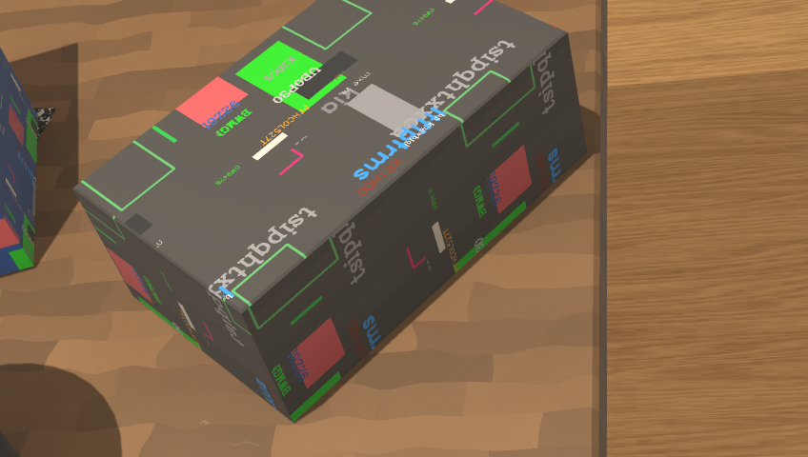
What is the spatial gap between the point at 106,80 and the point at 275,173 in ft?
0.612

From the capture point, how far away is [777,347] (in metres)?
1.312

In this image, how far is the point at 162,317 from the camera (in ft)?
1.637

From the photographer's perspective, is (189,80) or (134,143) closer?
(134,143)

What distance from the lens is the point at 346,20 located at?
1.641 feet

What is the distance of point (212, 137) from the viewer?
18.57 inches

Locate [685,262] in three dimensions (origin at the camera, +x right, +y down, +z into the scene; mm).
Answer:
(291, 35, 1407)

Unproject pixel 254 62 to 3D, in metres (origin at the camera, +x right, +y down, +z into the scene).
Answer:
(-0.054, -0.061, 0.495)

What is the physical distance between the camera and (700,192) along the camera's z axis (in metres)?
1.467

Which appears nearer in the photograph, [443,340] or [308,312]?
[308,312]

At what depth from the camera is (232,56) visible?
1.969 ft

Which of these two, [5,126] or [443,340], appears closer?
[443,340]

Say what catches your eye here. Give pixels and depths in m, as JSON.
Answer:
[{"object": "box", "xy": [336, 181], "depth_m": 0.443}]

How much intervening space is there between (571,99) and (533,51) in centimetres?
3.2

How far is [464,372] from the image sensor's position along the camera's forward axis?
456 millimetres

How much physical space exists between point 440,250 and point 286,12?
0.187 meters

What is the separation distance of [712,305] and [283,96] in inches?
37.77

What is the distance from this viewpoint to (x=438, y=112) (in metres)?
0.455
